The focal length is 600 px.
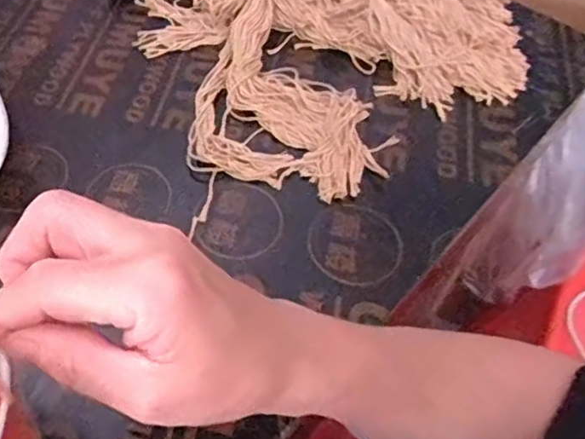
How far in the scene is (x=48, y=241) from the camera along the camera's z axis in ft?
0.755

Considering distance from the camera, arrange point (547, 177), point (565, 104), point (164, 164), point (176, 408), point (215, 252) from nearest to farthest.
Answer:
point (176, 408) < point (215, 252) < point (164, 164) < point (565, 104) < point (547, 177)

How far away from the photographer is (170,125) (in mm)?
474

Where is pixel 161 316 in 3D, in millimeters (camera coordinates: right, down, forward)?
(-47, 34, 216)

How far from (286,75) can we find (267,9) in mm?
79

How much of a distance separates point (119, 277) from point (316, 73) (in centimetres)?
35.5

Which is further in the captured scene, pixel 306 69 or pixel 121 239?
pixel 306 69

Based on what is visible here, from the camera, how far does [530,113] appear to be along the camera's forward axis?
0.502 metres

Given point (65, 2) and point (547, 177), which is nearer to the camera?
point (65, 2)

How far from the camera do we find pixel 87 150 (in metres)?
0.454

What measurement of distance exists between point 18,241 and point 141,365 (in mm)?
69

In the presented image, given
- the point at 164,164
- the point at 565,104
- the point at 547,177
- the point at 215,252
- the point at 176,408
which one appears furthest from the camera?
the point at 547,177

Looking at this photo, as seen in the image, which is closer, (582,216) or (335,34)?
(335,34)

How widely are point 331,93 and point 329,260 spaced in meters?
0.144

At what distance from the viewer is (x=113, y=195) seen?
43.1cm

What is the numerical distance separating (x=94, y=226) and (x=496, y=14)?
1.499ft

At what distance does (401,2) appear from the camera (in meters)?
0.533

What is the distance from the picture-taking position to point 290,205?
44.0 cm

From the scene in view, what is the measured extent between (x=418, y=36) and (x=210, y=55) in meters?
0.180

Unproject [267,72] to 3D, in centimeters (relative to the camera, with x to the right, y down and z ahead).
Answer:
(-2.1, -12.4, 49.9)

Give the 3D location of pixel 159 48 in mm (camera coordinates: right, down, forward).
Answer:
(-120, -154, 518)

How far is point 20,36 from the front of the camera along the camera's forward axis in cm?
51.8

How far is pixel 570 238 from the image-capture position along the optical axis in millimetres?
707
